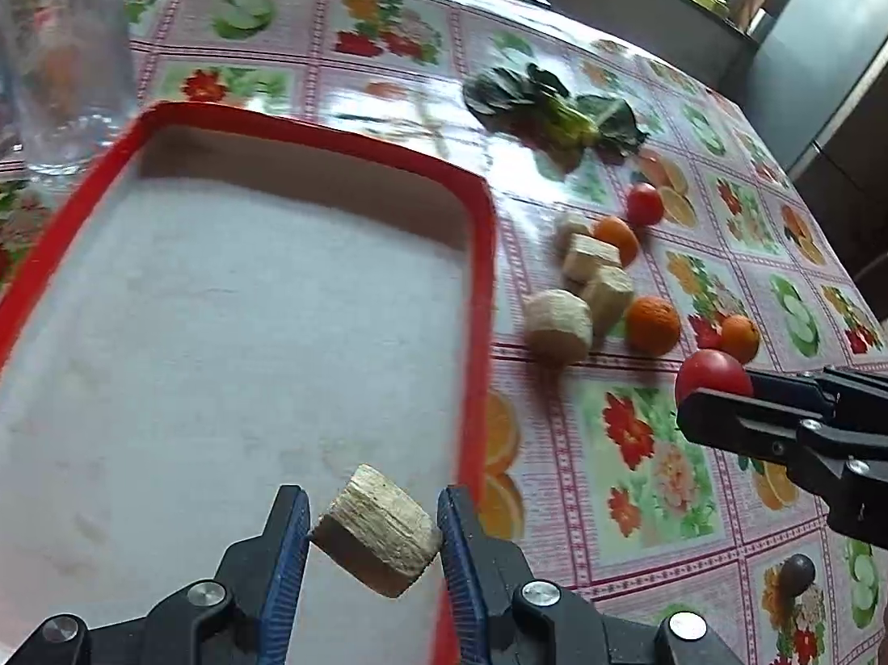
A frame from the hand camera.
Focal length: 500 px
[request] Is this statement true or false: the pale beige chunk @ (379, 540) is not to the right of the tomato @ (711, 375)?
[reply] True
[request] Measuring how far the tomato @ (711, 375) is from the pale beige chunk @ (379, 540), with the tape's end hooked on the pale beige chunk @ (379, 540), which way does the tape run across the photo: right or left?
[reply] Right
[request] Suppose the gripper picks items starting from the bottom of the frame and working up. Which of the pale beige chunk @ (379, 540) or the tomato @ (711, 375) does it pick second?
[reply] The tomato
